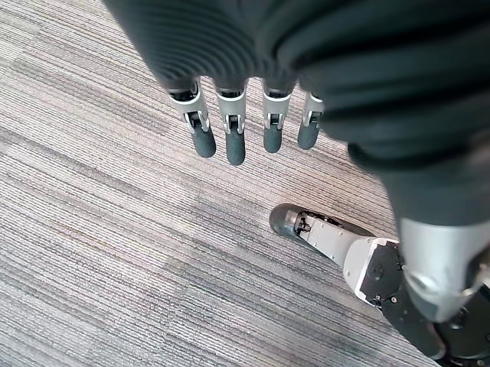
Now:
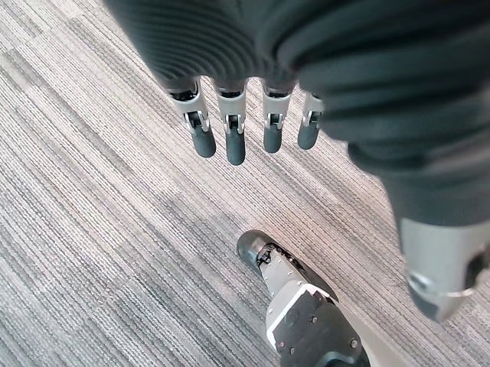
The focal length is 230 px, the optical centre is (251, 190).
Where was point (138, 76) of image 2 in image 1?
[108, 95]
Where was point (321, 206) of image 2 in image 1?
[333, 159]
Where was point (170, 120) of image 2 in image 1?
[158, 129]
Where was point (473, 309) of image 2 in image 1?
out of view
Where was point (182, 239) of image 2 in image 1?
[218, 237]
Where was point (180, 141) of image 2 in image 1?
[176, 146]
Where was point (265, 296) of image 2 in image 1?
[312, 259]
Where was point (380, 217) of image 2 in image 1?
hidden
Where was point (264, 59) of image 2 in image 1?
on the gripper
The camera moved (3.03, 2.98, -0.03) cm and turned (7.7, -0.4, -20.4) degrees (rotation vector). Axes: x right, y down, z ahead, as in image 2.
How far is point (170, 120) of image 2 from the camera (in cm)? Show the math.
In image 1: (158, 129)
Lens distortion: small
With the camera's turn undone = (158, 129) rotated by (-7.7, 0.4, 20.4) degrees = (184, 134)
Disparity in x = 184 − 170 = 14 px
Pixels from centre = 184 − 251 = -67 px
Depth = (focal length × move right − pixels from centre × move ahead) ÷ disparity = (230 × 3.03 − (-67) × (-0.03)) ÷ 14 = (696.9 − 2.01) ÷ 14 = 694.89 ÷ 14 = 49.6 cm
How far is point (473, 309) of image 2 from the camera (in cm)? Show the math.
In image 1: out of view, so can't triangulate
Depth ≈ 44.1 cm
